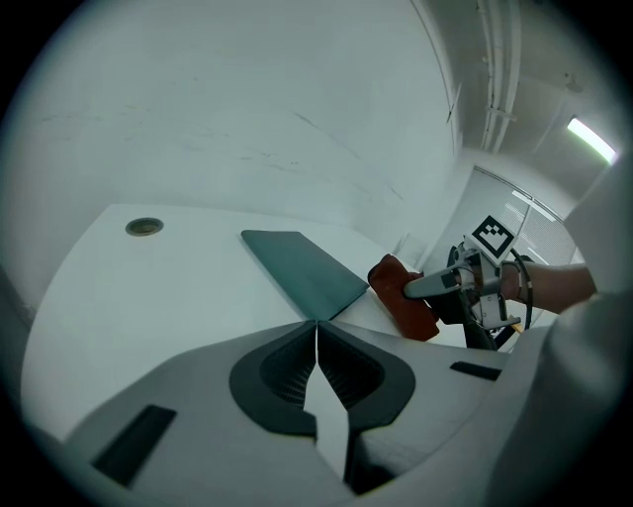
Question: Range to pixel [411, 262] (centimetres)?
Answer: 173.1 centimetres

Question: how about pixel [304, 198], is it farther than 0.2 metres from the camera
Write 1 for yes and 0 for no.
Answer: 1

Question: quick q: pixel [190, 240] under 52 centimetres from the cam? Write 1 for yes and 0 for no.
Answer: 1

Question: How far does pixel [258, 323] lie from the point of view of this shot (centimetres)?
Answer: 15.5 centimetres

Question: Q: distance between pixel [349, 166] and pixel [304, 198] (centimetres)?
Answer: 24.8 centimetres

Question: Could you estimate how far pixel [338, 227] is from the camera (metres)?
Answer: 0.709 metres

